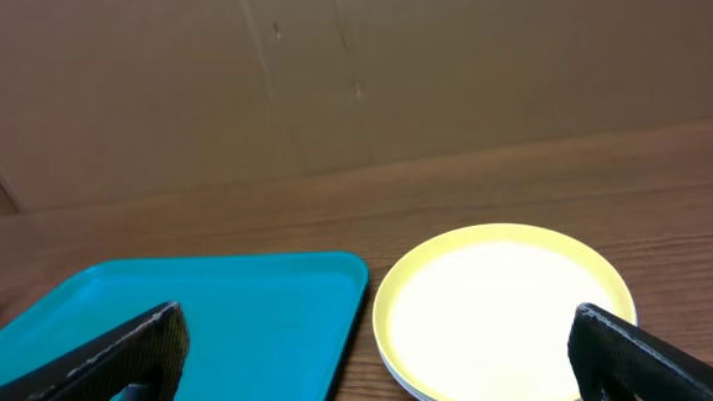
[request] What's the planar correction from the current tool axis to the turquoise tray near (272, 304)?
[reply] left 10.5 cm, down 20.8 cm
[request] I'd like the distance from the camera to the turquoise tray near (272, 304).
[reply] 39.7 cm
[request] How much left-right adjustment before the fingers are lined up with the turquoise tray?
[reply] left 10.5 cm
